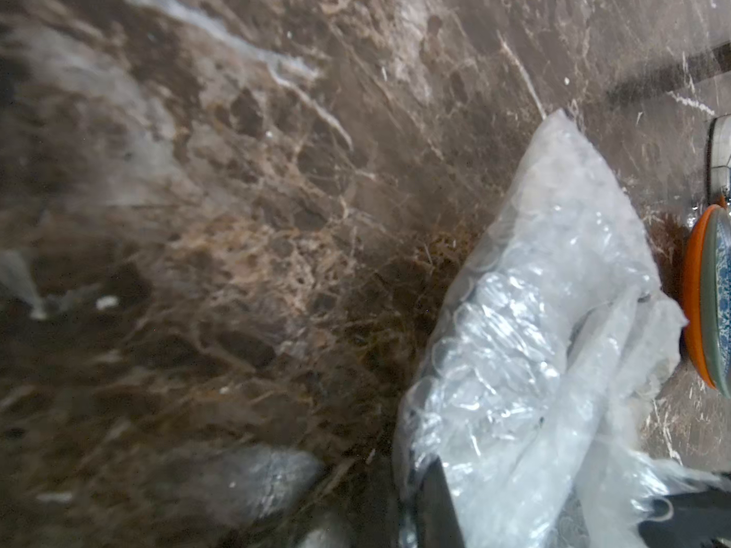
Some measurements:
**From this vantage point, how far off is the orange plate at [692, 278]?**
24.5 cm

**Quick one: the point at [720, 140] or the point at [490, 512], which is farther out from the camera?**
the point at [720, 140]

**Tell me the distance from the camera to the point at [125, 209].**
7.3 cm

**Is the point at [452, 134] out past 24 cm from the camera?**
nope

**Which object lies further away from the lens, the point at [243, 496] or the point at [452, 111]?**
the point at [452, 111]

**Tell me how far into the scene the point at [417, 436] sits, measured from the camera.**
8.5 cm

